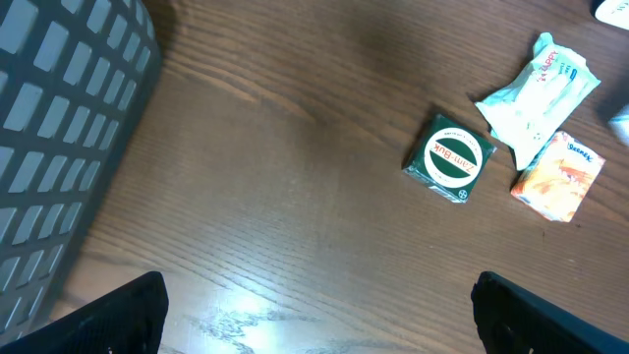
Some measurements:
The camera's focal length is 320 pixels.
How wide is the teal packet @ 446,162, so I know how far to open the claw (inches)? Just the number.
2.4
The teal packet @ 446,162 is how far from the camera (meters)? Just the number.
0.296
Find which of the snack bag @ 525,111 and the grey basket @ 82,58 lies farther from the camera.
snack bag
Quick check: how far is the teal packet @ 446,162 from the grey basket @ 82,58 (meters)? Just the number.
0.290
